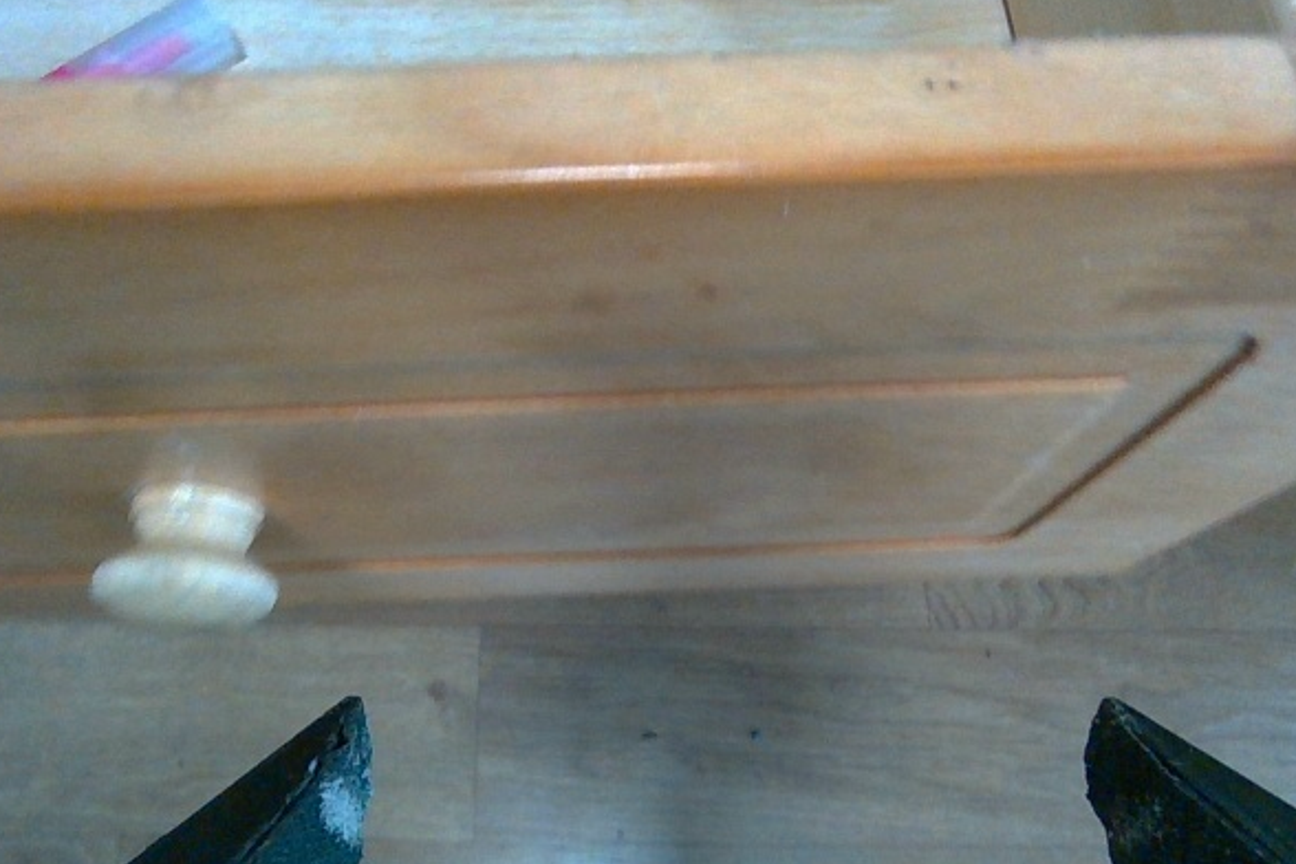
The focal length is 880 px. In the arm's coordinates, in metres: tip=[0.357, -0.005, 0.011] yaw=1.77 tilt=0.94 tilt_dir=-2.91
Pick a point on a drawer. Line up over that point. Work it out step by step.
Drawer: at (640, 448)
Spot straight below the gripper: (682, 862)
Offset right in the image ≈ -0.009 m
Offset up in the image ≈ 0.037 m
Image right, in the arm's axes = (cos(yaw), sin(yaw)) = (cos(1.77), sin(1.77)) = (-0.198, 0.980)
Image up, in the arm's axes = (-sin(yaw), cos(yaw)) = (-0.980, -0.198)
Move = offset right × image right + offset up × image up = -0.009 × (-0.198, 0.980) + 0.037 × (-0.980, -0.198) = (-0.034, -0.016) m
Target = tip + move = (0.357, -0.005) + (-0.034, -0.016) = (0.323, -0.021) m
Distance to move = √((-0.034)² + (-0.016)²) = 0.038 m
Lined up before the move (within 0.02 m)? 0.038 ≥ 0.02, so no
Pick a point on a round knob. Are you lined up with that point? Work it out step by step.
Round knob: at (184, 563)
Spot straight below the gripper: (682, 862)
Offset right in the image ≈ -0.076 m
Offset up in the image ≈ 0.024 m
Image right, in the arm's axes = (cos(yaw), sin(yaw)) = (cos(1.77), sin(1.77)) = (-0.198, 0.980)
Image up, in the arm's axes = (-sin(yaw), cos(yaw)) = (-0.980, -0.198)
Move = offset right × image right + offset up × image up = -0.076 × (-0.198, 0.980) + 0.024 × (-0.980, -0.198) = (-0.008, -0.079) m
Target = tip + move = (0.357, -0.005) + (-0.008, -0.079) = (0.349, -0.084) m
Distance to move = √((-0.008)² + (-0.079)²) = 0.079 m
Lined up (within 0.02 m)? 0.079 ≥ 0.02, so no
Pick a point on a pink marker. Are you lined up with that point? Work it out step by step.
Pink marker: at (139, 47)
Spot straight below the gripper: (682, 862)
Offset right in the image ≈ -0.127 m
Offset up in the image ≈ 0.159 m
Image right, in the arm's axes = (cos(yaw), sin(yaw)) = (cos(1.77), sin(1.77)) = (-0.198, 0.980)
Image up, in the arm's axes = (-sin(yaw), cos(yaw)) = (-0.980, -0.198)
Move = offset right × image right + offset up × image up = -0.127 × (-0.198, 0.980) + 0.159 × (-0.980, -0.198) = (-0.131, -0.156) m
Target = tip + move = (0.357, -0.005) + (-0.131, -0.156) = (0.226, -0.161) m
Distance to move = √((-0.131)² + (-0.156)²) = 0.204 m
Lined up (within 0.02 m)? 0.204 ≥ 0.02, so no
